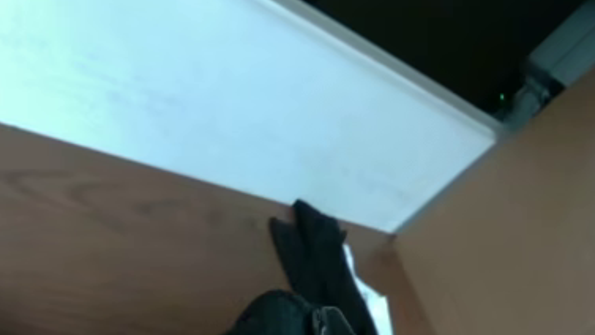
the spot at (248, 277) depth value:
88cm
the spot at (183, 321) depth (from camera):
73cm
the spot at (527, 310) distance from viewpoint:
100cm
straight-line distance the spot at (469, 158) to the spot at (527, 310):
36cm
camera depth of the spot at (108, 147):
86cm
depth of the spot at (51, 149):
79cm
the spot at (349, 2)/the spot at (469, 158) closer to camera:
The spot at (349, 2)
